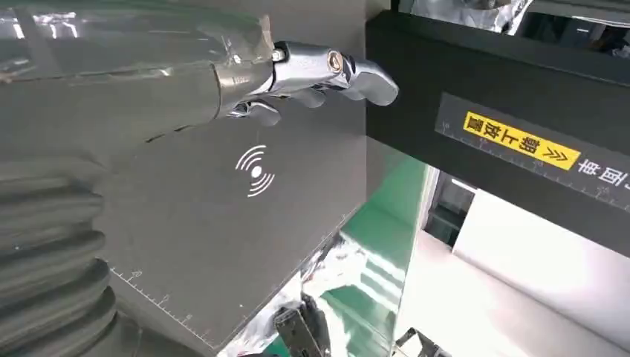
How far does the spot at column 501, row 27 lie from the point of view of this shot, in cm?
It's 38.0 centimetres away.
